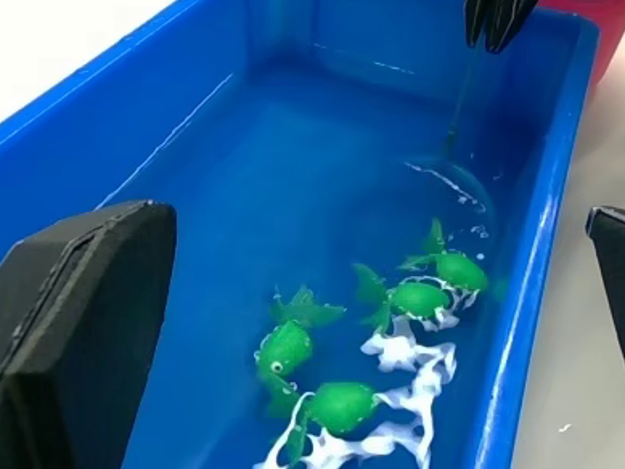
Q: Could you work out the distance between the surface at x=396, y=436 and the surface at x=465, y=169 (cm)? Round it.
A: 15
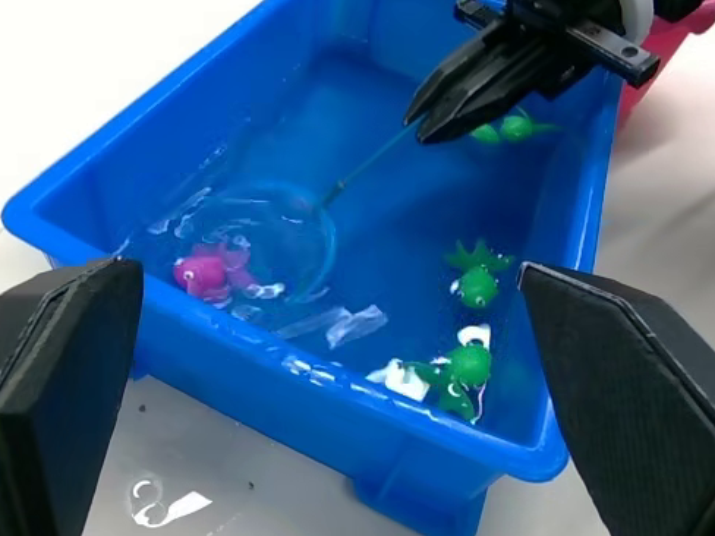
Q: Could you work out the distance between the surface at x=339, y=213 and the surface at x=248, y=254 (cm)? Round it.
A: 5
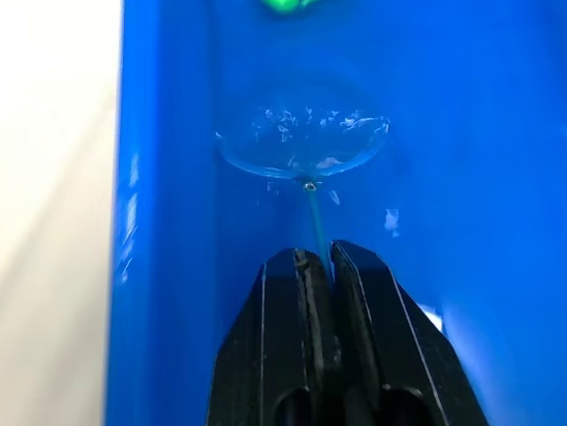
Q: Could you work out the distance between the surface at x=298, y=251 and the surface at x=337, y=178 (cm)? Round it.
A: 8
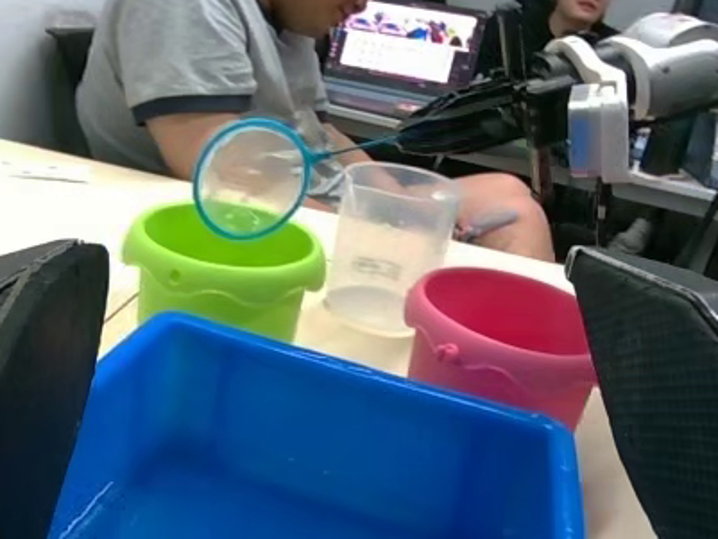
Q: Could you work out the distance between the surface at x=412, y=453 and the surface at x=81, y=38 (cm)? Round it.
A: 98
